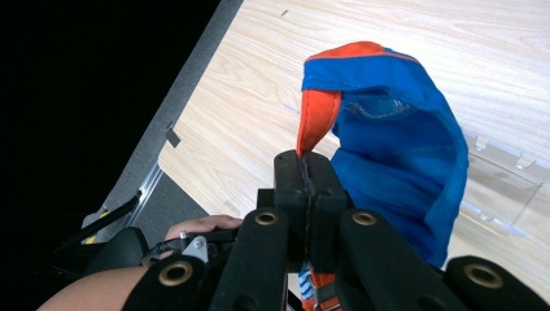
depth to the surface at <483, 25>: 32.9 centimetres
camera-to-surface at <64, 184> distance: 137.5 centimetres
distance camera to the surface at <236, 95>: 47.8 centimetres
the surface at <315, 178> depth value: 8.8 centimetres
the surface at <232, 198> observed depth: 47.5 centimetres
sensor-to-surface at <359, 215> distance: 7.2 centimetres
the surface at <245, 65> distance from lens: 47.1 centimetres
